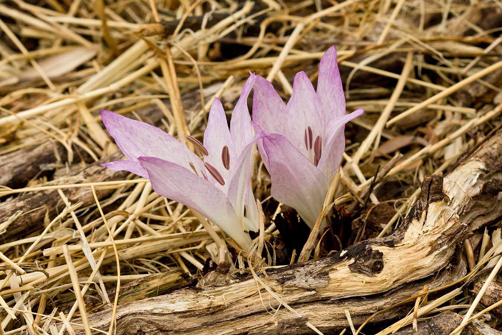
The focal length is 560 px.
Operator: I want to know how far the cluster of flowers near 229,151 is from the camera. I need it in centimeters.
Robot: 19.4 centimetres
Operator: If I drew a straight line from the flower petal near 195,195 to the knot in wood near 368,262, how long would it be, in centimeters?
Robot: 6.5 centimetres
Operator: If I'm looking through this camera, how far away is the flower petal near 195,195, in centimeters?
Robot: 18.1 centimetres
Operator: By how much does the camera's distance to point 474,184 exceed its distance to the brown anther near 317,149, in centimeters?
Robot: 3.3 centimetres
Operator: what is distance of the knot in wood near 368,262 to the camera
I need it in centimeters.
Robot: 19.3 centimetres
